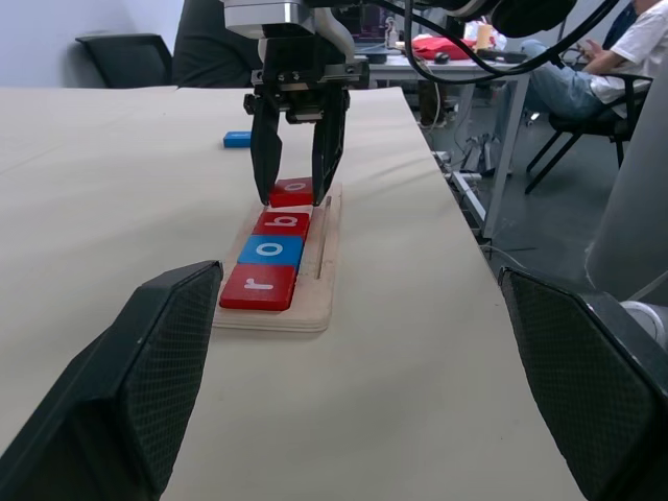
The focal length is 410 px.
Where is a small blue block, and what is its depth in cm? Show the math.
Position in the image: (263, 249)
Edges: (243, 248), (300, 252)
Apparent span = √((300 − 243)² + (252 − 248)²) = 57 px
Real span ≈ 3.0 cm
Depth = focal length × real span ÷ apparent span = 410 × 3.0 ÷ 57 = 21.6 cm
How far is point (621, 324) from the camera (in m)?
0.067
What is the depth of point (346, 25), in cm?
25.9
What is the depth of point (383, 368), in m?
0.163
